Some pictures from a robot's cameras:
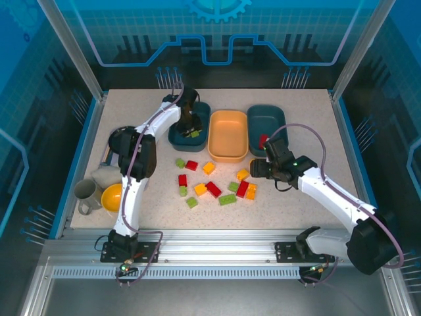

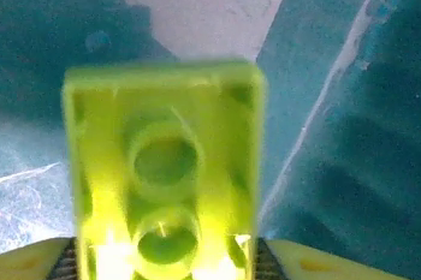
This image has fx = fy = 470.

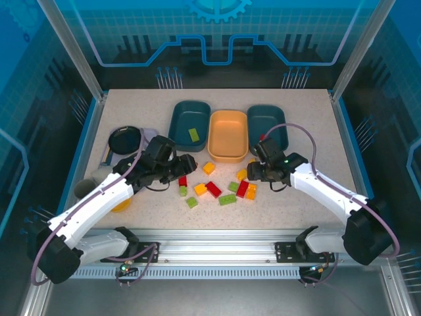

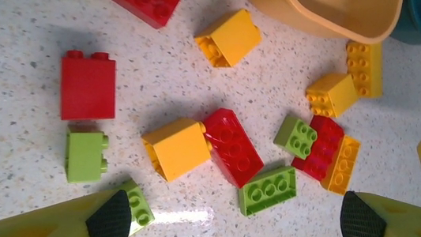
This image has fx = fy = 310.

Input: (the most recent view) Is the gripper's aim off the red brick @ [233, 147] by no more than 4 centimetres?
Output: No
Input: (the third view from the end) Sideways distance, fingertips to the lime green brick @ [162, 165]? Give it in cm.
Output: About 0.1 centimetres left.
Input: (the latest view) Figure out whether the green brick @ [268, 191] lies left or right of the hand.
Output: Easy: right.
